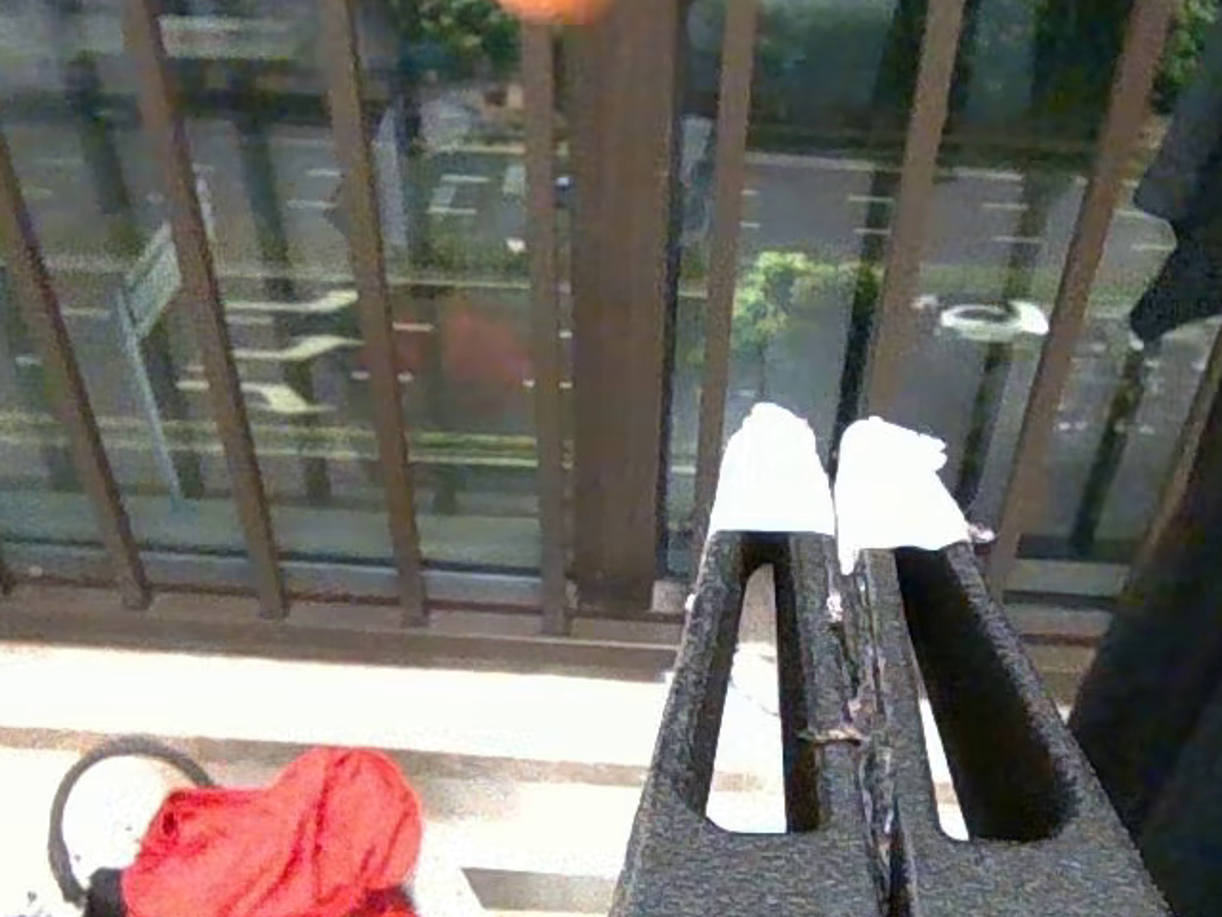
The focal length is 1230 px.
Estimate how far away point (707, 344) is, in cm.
97.2
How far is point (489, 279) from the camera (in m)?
0.96
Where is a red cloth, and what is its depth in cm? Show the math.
Location: (262, 883)
Edge pixels: (127, 904), (419, 846)
Span in pixels = sqrt((419 - 127)**2 + (904 - 846)**2) = 298 px
Real span ~ 20.4 cm
Distance from the camera = focal length * real span / span in pixels = 1230 * 20.4 / 298 = 84.2 cm
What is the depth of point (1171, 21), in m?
0.78
